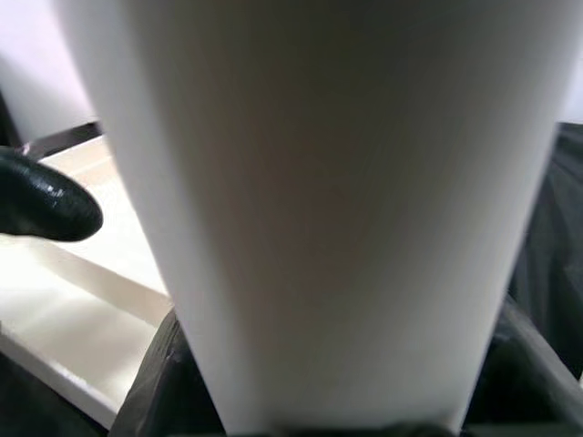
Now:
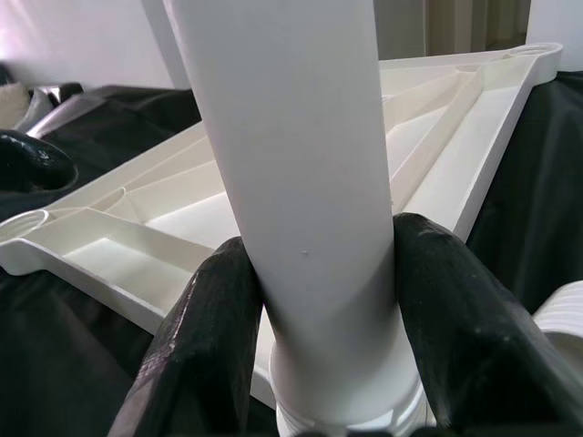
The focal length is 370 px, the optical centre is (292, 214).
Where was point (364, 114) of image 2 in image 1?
moved
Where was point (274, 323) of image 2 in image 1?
on the gripper
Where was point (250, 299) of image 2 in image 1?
on the gripper
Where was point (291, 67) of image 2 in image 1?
out of view
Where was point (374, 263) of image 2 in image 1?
moved
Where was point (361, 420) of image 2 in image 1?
out of view
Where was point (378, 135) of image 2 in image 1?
moved
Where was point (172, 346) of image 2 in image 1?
on the gripper
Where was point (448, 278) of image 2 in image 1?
on the gripper
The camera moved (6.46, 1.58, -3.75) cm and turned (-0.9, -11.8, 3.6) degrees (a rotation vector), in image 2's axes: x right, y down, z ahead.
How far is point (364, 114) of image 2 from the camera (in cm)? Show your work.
In image 1: it moved, so can't triangulate
Depth ≈ 7.1 cm
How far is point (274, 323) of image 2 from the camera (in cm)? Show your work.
In image 1: it moves with the camera, so can't triangulate
Depth ≈ 9.0 cm
